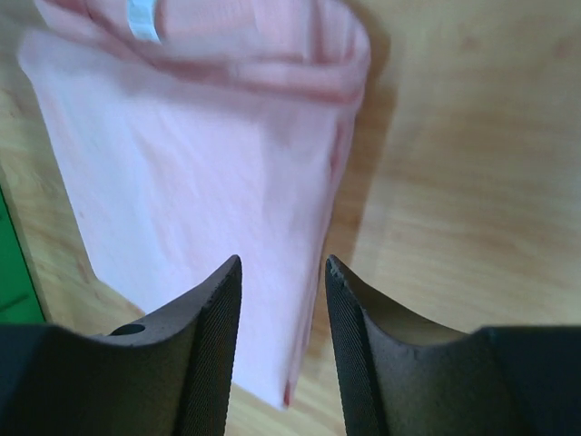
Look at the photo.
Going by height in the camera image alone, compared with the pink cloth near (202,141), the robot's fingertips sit lower.
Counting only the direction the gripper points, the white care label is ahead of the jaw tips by 5.2 inches.
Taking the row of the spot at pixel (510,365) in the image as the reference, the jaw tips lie above it.
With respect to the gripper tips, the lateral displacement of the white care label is 3.3 inches to the left.
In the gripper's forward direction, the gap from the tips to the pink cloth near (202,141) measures 2.4 inches.
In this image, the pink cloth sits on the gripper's left.
